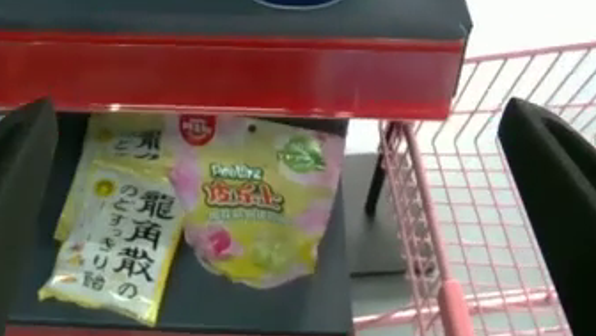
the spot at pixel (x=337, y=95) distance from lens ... 282 mm
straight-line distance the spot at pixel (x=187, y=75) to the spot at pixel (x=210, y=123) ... 263 mm
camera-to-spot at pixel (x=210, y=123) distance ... 532 mm
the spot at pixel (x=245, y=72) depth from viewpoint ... 272 mm
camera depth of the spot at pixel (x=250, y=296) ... 638 mm
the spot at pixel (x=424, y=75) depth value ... 279 mm
